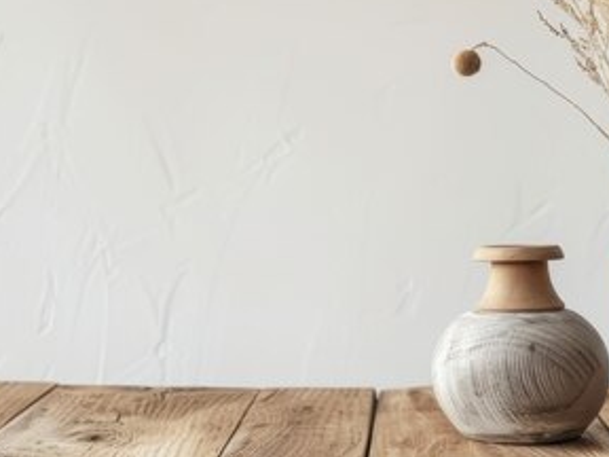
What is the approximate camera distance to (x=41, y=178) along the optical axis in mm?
2001

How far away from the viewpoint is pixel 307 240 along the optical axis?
77.9 inches

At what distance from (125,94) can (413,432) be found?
971mm

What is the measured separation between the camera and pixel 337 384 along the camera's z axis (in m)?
1.98

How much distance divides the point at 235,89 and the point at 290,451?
0.97 metres

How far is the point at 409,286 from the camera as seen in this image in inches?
77.6

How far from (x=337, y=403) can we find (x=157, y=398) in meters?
0.19

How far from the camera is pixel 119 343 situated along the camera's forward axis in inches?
78.7

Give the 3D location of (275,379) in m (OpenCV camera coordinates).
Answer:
(-0.04, 0.23, 1.99)

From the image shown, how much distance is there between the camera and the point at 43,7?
6.55 feet

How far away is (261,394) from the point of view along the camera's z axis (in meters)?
1.39

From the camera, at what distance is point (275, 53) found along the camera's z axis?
6.45 ft

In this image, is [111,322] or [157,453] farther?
[111,322]

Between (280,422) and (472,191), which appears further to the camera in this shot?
(472,191)

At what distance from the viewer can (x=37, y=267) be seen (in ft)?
6.59

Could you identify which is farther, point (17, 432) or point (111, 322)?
point (111, 322)

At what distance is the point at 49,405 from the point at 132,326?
0.65 meters

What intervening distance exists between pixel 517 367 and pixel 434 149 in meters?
0.90

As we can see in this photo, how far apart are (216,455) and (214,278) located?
914mm

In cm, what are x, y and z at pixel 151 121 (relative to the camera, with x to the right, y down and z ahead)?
(-23, -16, 198)

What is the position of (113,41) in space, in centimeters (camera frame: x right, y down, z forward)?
(-29, -28, 199)
